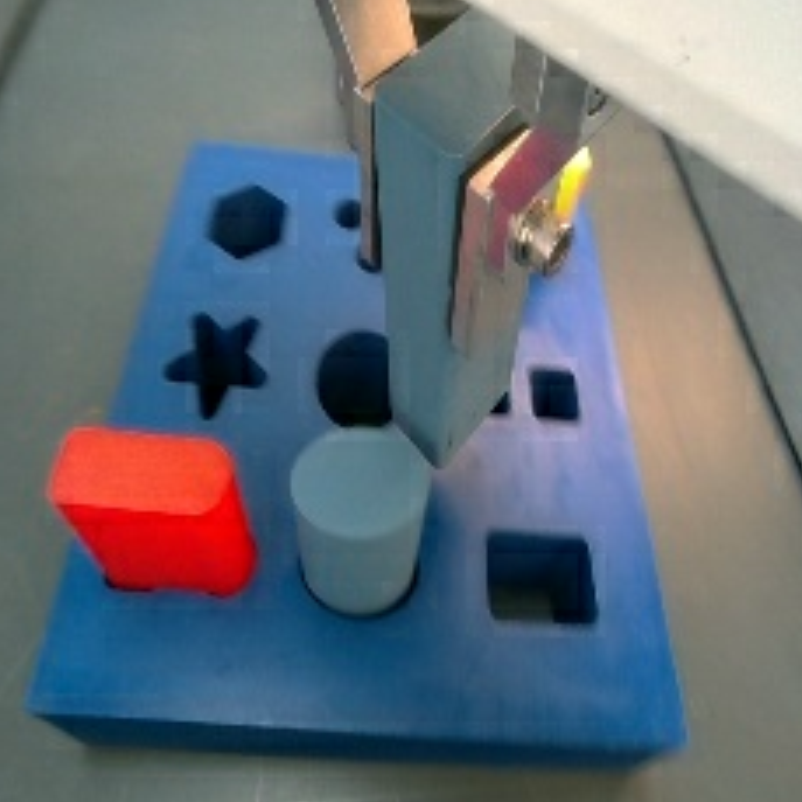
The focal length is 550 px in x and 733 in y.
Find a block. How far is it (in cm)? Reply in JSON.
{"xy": [152, 513], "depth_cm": 16.2}
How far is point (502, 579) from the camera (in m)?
0.25
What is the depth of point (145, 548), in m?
0.18
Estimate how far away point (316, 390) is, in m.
0.25
